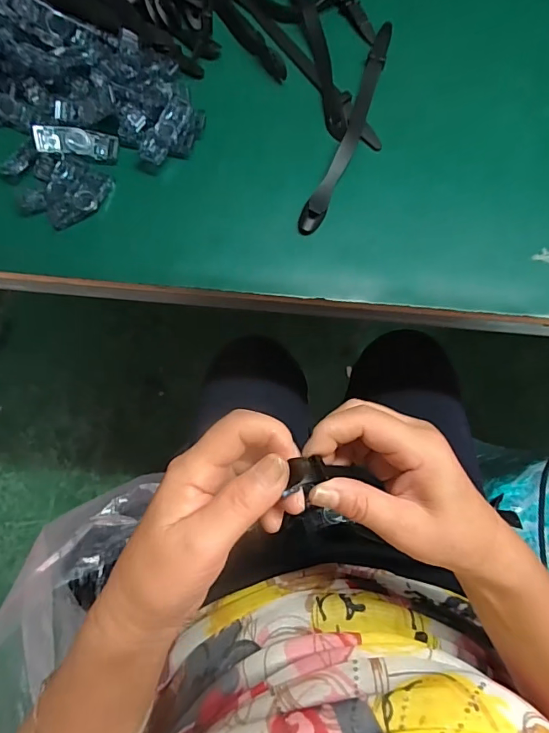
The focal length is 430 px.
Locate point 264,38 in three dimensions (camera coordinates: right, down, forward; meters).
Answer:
(-0.009, -0.295, 0.392)

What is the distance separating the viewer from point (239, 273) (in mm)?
335

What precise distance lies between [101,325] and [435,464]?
0.971 meters

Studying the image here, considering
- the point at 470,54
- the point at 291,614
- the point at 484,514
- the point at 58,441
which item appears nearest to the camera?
the point at 484,514

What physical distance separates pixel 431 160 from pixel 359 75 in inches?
3.94

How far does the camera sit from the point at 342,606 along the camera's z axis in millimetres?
337

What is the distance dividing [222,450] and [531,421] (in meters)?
1.151

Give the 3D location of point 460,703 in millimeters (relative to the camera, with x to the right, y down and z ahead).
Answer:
(103, 186, 241)

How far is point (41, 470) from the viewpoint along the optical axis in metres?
1.006

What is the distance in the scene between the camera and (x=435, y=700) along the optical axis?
0.243 metres

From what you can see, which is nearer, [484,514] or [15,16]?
[484,514]

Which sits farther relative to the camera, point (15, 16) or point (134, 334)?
point (134, 334)

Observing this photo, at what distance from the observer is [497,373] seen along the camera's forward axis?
3.900 feet

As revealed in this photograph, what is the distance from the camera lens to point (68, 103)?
1.156 feet

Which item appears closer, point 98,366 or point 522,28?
point 522,28

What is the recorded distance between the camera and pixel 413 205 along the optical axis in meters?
0.360

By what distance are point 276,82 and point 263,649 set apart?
1.518ft

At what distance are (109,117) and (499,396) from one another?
115.5 cm

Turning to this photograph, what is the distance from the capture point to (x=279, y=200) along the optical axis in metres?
0.351

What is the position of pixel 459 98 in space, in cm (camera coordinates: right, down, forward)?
(16.7, -24.2, 39.4)

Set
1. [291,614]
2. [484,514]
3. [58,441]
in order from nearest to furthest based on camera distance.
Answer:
1. [484,514]
2. [291,614]
3. [58,441]

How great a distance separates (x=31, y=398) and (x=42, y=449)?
0.122 meters

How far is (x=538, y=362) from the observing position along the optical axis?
113.3 cm
